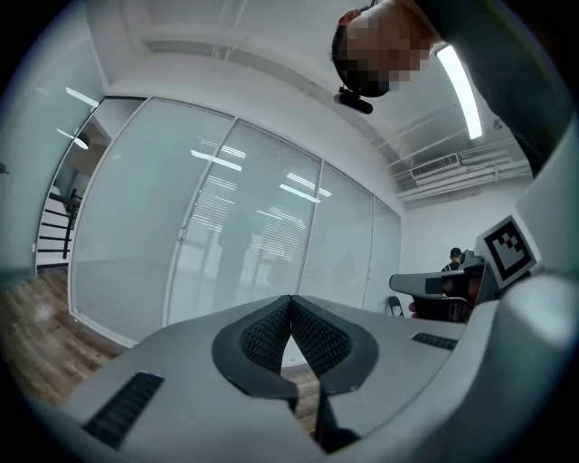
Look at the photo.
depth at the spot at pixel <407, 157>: 1.769 m
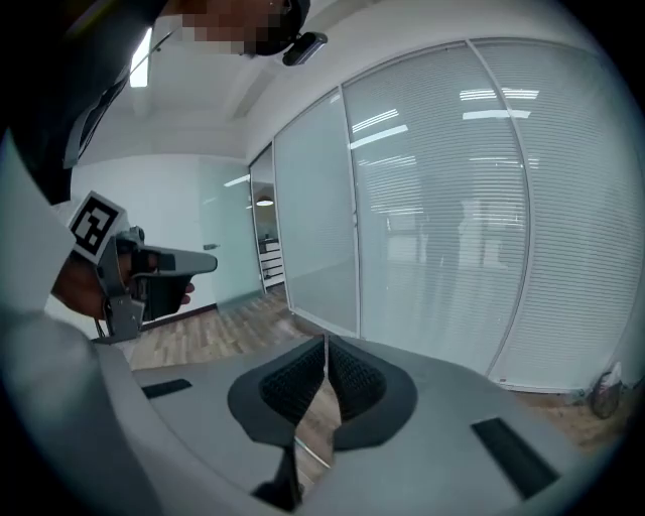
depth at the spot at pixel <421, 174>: 0.712 m
